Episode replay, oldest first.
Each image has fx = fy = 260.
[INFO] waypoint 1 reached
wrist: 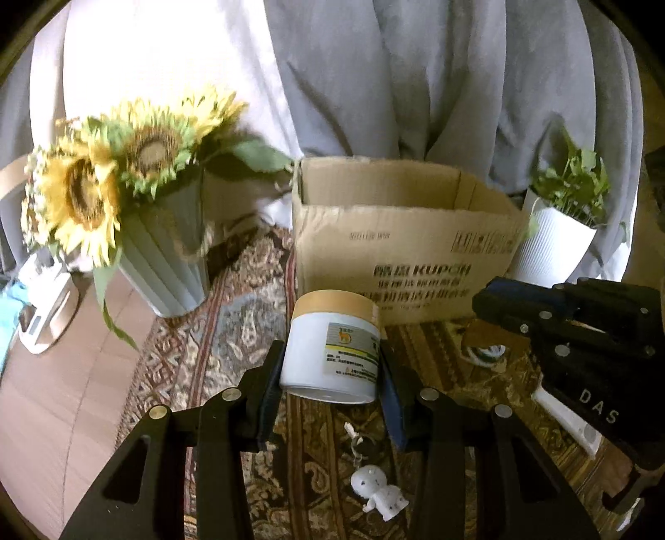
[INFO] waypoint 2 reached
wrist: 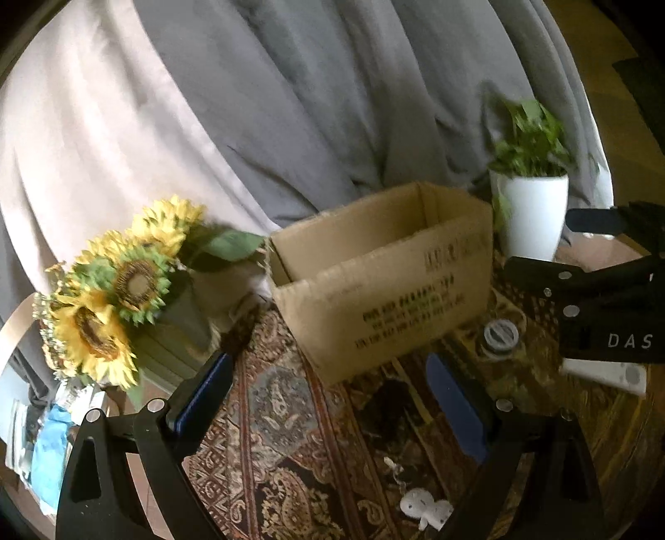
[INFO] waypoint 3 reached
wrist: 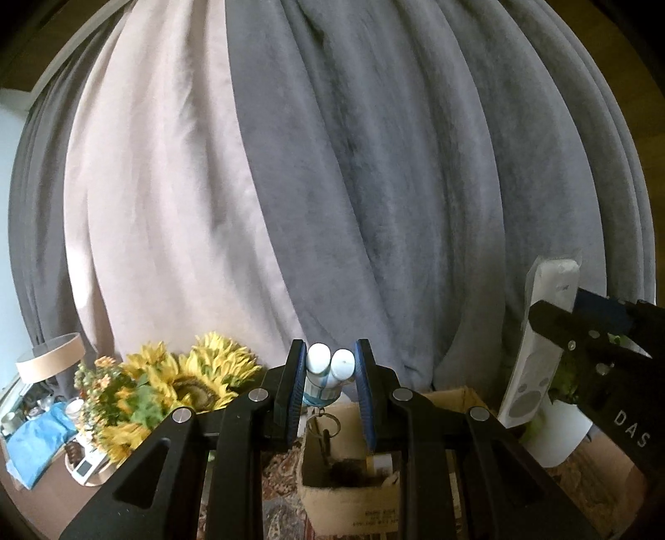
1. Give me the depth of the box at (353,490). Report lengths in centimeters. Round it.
Approximately 18 cm.
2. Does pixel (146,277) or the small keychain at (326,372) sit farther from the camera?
Pixel (146,277), it's more distant.
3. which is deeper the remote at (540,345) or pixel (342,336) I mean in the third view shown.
Pixel (342,336), by depth.
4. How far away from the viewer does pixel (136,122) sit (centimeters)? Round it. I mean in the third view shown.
Pixel (136,122) sits about 29 cm away.
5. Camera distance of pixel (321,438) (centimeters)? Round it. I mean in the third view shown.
It's 33 cm away.
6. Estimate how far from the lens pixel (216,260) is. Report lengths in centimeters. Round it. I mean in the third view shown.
Pixel (216,260) sits about 32 cm away.
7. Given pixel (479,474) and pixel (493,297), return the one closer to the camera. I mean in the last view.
Pixel (479,474), I think.
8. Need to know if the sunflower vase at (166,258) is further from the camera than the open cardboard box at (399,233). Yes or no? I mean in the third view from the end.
Yes.
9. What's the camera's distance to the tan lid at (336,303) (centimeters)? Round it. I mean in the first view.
I'd say 10 cm.
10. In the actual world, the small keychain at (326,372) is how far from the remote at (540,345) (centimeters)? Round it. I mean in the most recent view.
About 13 cm apart.
